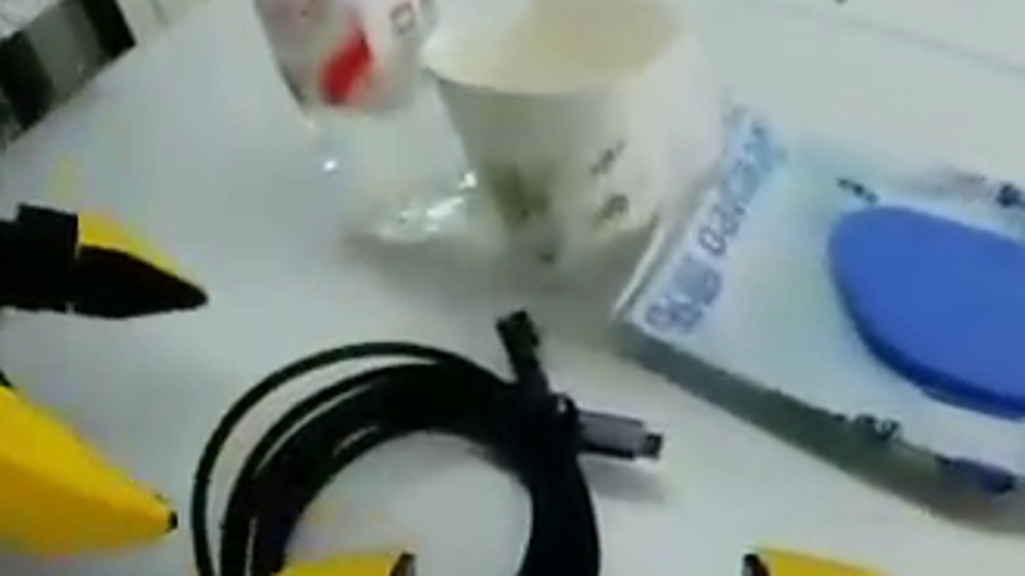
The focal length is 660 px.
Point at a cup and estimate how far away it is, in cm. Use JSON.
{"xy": [559, 101], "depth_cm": 15.6}
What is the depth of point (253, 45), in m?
0.401
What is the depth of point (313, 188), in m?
0.274
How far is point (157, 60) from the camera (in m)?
0.424
